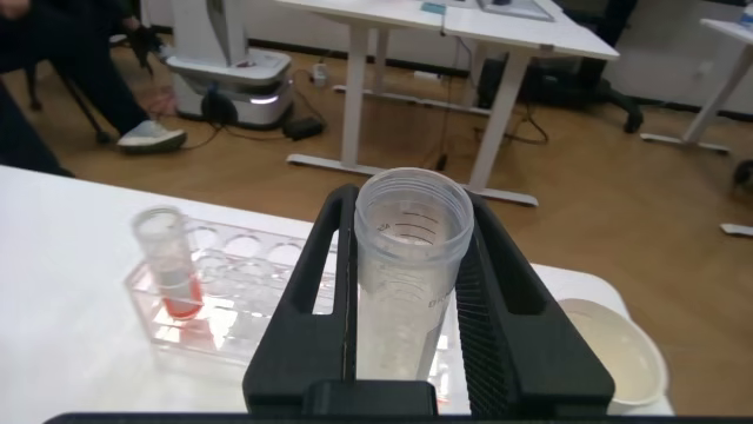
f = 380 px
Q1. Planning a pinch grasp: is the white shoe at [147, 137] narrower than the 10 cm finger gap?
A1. No.

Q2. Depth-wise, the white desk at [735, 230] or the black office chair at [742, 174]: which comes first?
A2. The white desk is closer to the camera.

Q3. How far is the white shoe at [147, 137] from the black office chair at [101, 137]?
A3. They're about 27.9 cm apart.

